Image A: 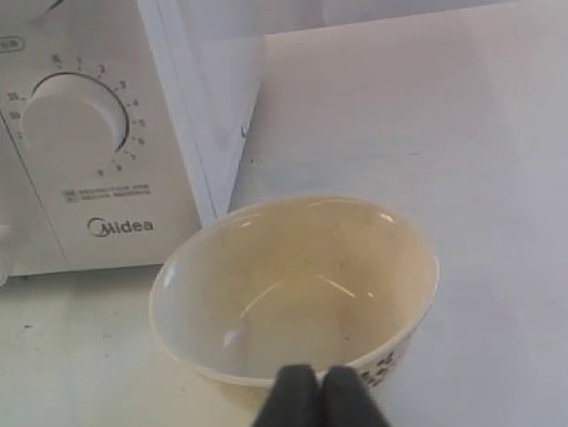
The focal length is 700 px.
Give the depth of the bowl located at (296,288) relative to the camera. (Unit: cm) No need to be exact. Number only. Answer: 38
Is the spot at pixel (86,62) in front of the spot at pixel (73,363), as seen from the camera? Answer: Yes
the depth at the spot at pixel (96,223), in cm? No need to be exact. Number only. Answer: 39
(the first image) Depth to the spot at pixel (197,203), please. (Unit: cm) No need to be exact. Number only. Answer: 38
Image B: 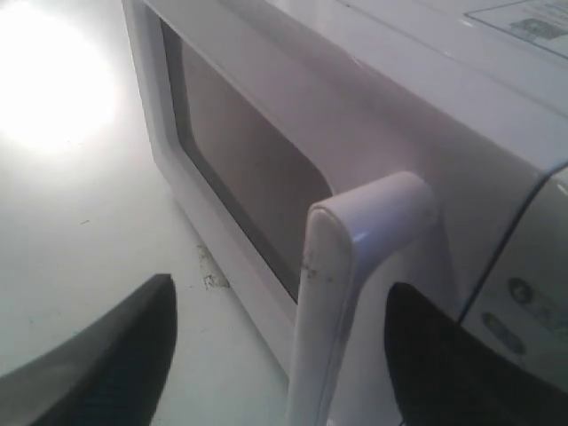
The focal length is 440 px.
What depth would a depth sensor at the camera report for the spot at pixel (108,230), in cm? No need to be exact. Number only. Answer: 39
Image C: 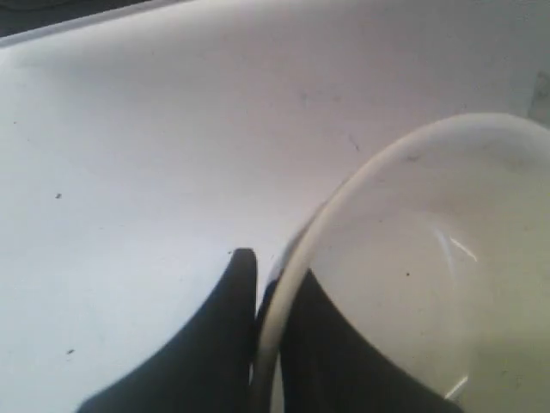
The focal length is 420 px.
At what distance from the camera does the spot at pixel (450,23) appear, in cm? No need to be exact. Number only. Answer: 24
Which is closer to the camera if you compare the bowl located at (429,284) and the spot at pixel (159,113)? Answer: bowl located at (429,284)
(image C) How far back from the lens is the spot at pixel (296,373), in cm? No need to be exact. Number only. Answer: 8
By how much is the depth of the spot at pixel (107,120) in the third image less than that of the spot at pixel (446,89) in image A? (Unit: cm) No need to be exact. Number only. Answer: 34
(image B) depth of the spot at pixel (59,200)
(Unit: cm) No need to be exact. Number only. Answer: 41
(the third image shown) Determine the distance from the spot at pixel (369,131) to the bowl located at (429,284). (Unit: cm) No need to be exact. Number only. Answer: 11
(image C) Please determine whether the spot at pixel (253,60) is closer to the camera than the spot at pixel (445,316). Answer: No
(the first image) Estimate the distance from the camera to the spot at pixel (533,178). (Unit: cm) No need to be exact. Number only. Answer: 46
